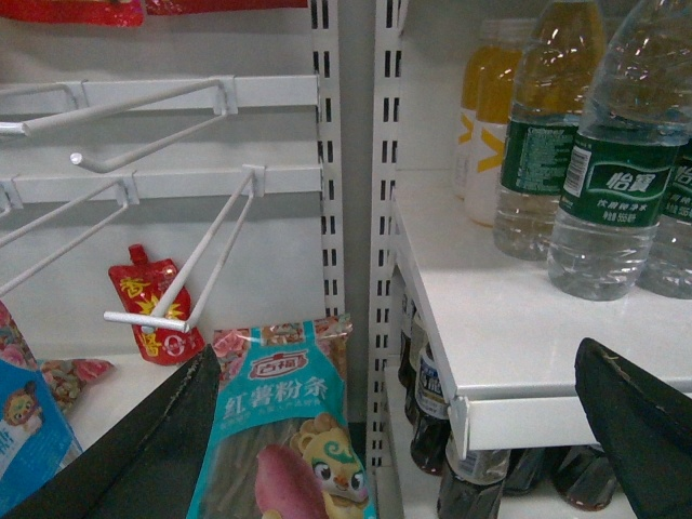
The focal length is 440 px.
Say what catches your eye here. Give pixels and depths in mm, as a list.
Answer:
- noodle packet (282, 434): 461 mm

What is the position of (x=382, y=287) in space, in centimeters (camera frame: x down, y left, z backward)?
(2.4, -3.9, -63.4)

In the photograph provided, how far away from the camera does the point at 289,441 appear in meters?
0.453

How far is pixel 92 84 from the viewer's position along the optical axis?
0.435 m

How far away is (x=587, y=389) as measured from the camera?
0.318 ft

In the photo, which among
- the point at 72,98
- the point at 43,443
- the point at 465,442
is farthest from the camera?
the point at 72,98

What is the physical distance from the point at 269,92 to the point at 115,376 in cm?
42.8

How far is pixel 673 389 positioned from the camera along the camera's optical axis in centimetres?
8.1

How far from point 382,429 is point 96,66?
26.67 inches

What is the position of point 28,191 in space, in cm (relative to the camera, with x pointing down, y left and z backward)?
(-8.8, 36.2, -48.2)

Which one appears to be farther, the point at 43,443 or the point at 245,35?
the point at 245,35

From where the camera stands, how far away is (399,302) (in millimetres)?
643

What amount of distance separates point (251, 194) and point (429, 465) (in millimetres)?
386

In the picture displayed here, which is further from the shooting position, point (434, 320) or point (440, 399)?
point (440, 399)

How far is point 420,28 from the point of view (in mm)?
461

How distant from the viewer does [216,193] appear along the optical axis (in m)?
0.508

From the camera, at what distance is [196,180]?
19.57 inches

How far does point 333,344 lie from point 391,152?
26.6 cm
